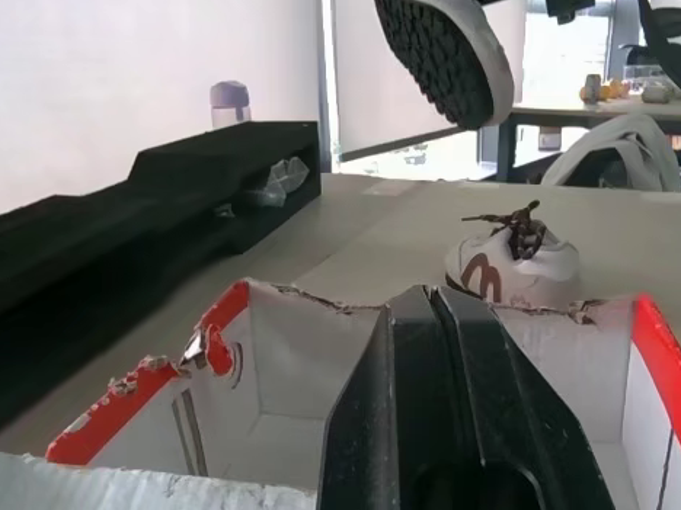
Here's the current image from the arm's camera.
### Depth estimate for point (671, 385), please. Roughly is fine.
approximately 0.19 metres

### Which is closest to the camera between point (57, 502) and point (396, 355)?
point (396, 355)

### Find the real distance, not the image one, between point (671, 385) and point (396, 355). Roughly is fine.
approximately 0.17 metres

